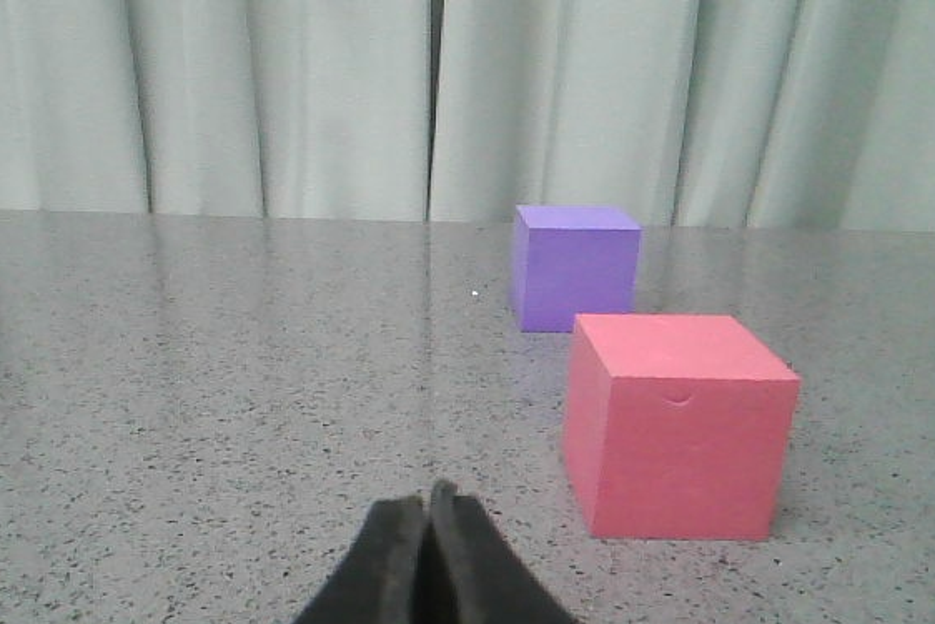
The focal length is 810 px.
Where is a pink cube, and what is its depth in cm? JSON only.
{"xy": [679, 400], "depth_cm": 25.8}
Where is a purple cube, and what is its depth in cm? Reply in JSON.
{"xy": [573, 250], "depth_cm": 44.5}
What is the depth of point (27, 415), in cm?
35.5
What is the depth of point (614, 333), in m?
0.29
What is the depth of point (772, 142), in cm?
68.3
